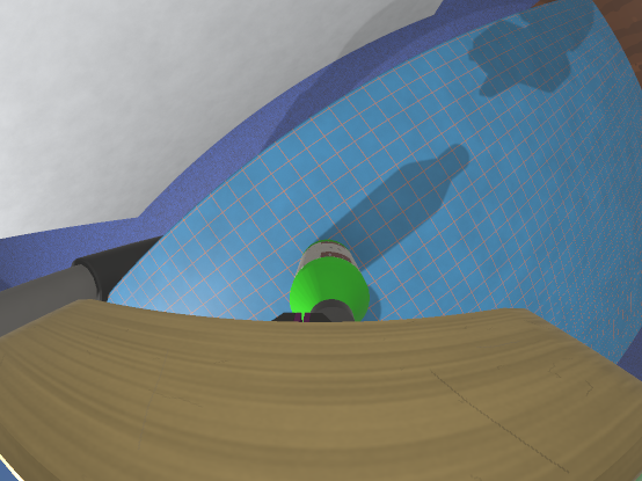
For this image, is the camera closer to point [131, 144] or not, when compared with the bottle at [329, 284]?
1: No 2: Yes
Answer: 1
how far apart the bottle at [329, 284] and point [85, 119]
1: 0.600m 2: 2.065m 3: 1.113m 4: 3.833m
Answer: 1
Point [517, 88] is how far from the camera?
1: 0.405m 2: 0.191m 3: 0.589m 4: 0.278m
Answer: 4
